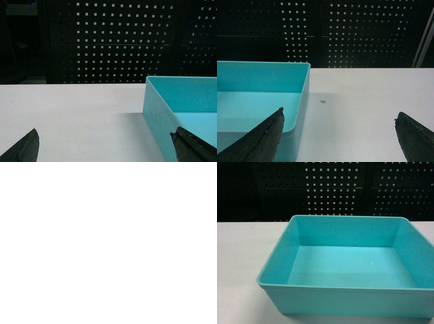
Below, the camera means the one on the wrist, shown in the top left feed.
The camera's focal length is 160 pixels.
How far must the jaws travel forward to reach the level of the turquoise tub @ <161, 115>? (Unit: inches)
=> 6.9 in from the fingertips.
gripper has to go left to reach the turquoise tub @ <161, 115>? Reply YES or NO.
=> NO
